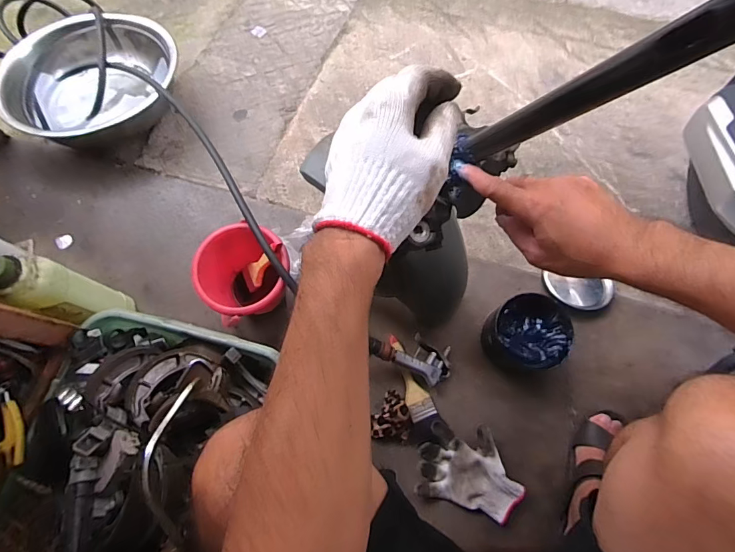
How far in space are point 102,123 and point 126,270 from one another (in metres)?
0.325

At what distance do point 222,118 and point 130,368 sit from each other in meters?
0.576

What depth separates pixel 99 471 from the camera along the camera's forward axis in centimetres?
50.1

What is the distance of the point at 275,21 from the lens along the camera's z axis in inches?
42.76

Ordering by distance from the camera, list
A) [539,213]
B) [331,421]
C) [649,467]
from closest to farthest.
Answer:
[331,421], [649,467], [539,213]

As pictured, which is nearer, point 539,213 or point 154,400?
point 539,213

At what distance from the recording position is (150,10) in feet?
3.585

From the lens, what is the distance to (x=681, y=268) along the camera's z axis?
305mm

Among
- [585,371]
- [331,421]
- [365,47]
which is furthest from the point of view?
[365,47]

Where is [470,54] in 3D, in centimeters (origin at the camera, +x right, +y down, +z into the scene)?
(26.9, -57.9, 109.5)

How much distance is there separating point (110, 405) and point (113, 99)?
0.684m

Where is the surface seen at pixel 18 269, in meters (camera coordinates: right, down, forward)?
(-0.441, -0.009, 0.529)

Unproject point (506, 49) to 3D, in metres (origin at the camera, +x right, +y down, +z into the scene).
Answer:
(0.373, -0.605, 1.118)

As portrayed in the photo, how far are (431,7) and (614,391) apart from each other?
1117mm

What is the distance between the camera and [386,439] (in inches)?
28.01

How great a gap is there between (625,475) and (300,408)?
25.7 centimetres

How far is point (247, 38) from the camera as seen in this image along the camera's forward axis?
3.427 feet

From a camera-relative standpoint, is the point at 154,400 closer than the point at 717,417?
No

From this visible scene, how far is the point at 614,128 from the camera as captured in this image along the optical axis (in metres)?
0.970

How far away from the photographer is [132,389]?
1.714 feet

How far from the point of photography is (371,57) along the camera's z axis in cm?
105.1

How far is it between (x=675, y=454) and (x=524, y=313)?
1.456 ft

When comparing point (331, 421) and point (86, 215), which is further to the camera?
point (86, 215)
